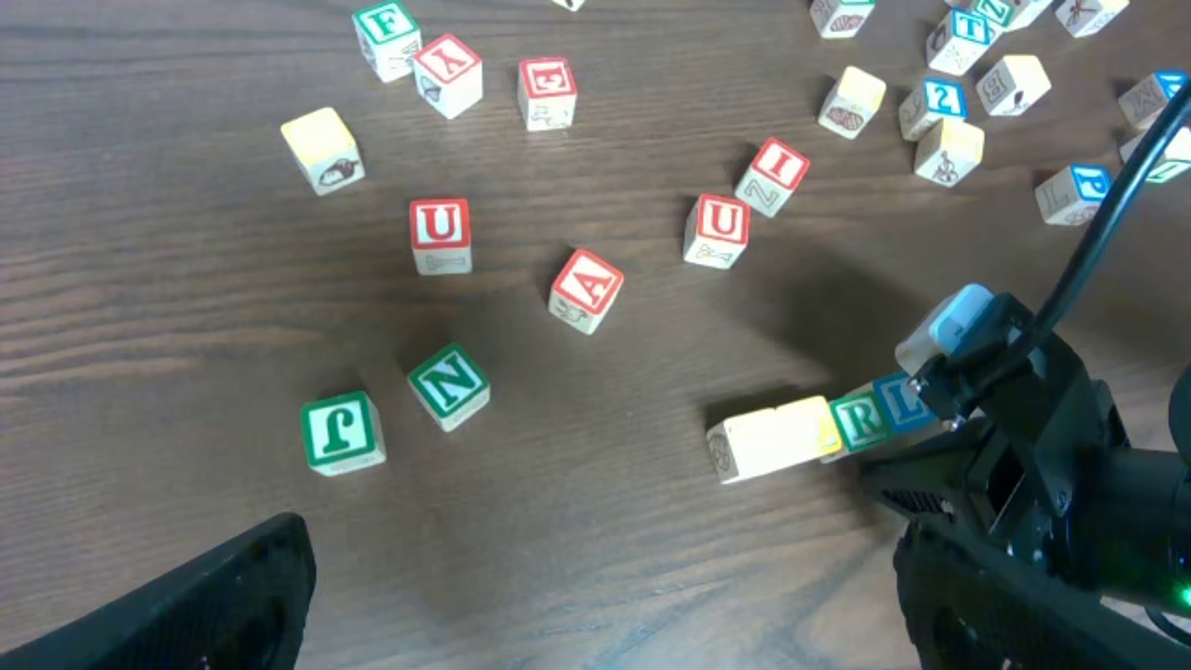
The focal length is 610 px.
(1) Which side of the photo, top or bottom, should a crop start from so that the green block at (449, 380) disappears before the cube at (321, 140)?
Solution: bottom
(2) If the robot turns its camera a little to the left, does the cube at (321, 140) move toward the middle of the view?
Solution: yes
